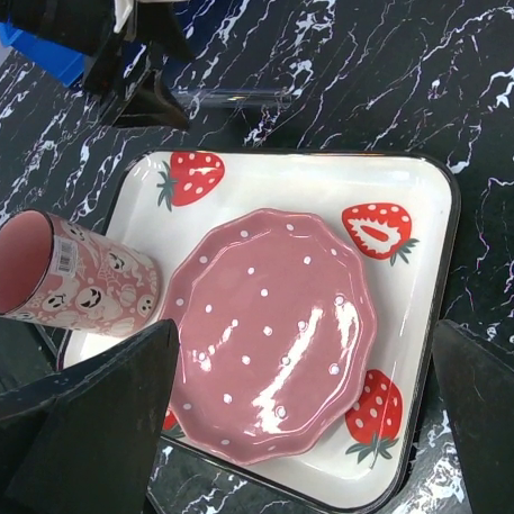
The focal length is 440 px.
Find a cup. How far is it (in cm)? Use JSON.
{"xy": [51, 272], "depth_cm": 31.6}
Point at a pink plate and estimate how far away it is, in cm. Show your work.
Pixel: (268, 301)
Edges: (258, 211), (282, 455)
Apparent size = √((282 − 258)² + (455 − 211)²) = 245 px
True size ≈ 19.0 cm
Distance from the camera = focal length × true size ÷ apparent size = 440 × 19.0 ÷ 245 = 34.1 cm
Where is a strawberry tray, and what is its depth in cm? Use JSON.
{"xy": [390, 205], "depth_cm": 34.6}
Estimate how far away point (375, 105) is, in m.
0.383
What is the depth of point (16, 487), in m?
0.067
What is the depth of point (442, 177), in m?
0.321
